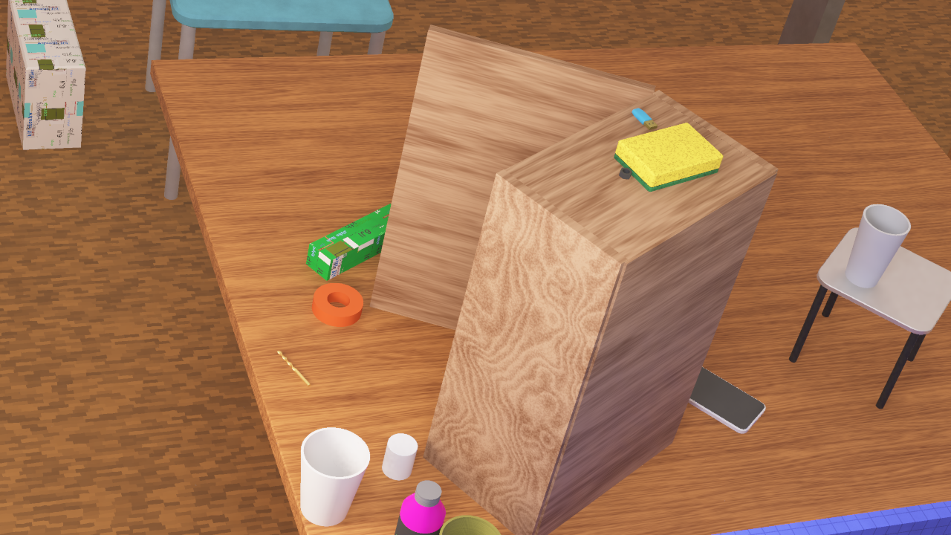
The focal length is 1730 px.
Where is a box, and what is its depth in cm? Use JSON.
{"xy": [348, 244], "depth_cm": 245.4}
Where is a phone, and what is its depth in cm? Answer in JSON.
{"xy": [725, 402], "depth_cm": 240.6}
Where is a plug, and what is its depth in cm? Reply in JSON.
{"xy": [644, 119], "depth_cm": 205.7}
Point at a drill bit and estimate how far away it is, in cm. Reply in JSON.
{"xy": [294, 369], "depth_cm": 229.6}
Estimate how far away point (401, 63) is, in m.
2.897
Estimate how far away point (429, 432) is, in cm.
219.5
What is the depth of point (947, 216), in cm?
287.2
